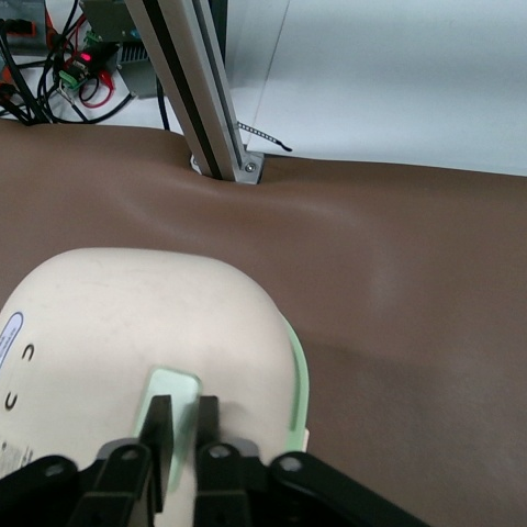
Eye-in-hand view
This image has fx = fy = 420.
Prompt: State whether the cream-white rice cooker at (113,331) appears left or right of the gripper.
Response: Left, I think.

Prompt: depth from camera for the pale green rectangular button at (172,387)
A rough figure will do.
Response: Close to 7 in.

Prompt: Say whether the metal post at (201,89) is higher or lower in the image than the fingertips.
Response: In the image, the metal post at (201,89) appears higher than the fingertips.

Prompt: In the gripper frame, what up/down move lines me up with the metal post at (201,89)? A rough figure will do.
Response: Move 6 in up.

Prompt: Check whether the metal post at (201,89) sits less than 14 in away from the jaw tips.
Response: yes

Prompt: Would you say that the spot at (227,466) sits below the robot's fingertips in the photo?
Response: Yes.

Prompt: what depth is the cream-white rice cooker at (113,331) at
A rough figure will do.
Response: Looks like 7 in.

